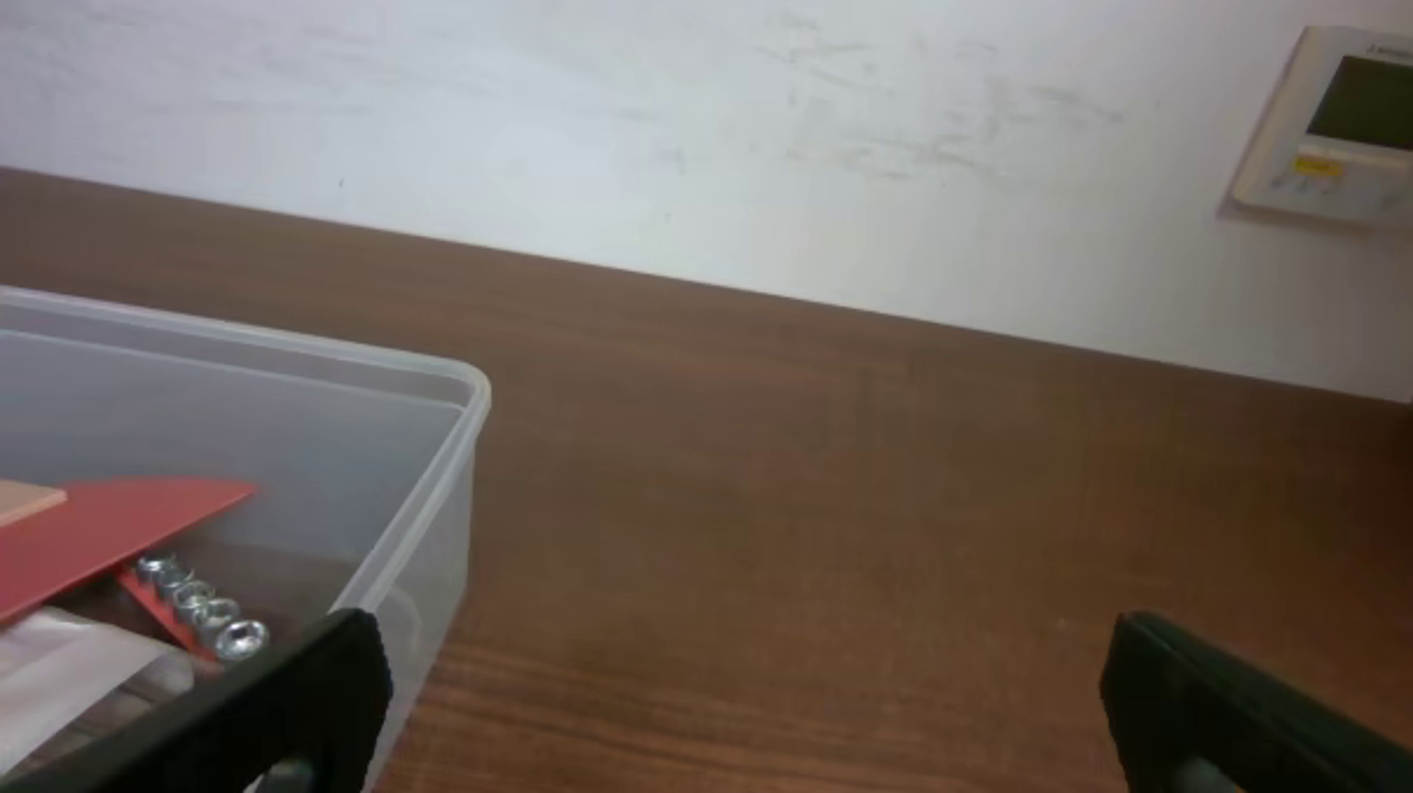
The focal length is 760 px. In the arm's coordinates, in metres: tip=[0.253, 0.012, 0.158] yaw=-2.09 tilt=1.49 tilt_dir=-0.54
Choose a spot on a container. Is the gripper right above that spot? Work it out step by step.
Container: at (143, 391)
Going straight down, the gripper lands: below the image
Gap right in the image ≈ -0.211 m
Gap up in the image ≈ 0.174 m
Image right, in the arm's axes = (cos(yaw), sin(yaw)) = (cos(-2.09), sin(-2.09)) = (-0.496, -0.868)
Image up, in the arm's axes = (-sin(yaw), cos(yaw)) = (0.868, -0.496)
Move = gap right * image right + gap up * image up = -0.211 * (-0.496, -0.868) + 0.174 * (0.868, -0.496) = (0.256, 0.097) m
Target = tip + move = (0.253, 0.012) + (0.256, 0.097) = (0.509, 0.109) m
Length of the move = sqrt(0.256^2 + 0.097^2) = 0.274 m
Lined up (within 0.02 m)? 0.274 >= 0.02, so no
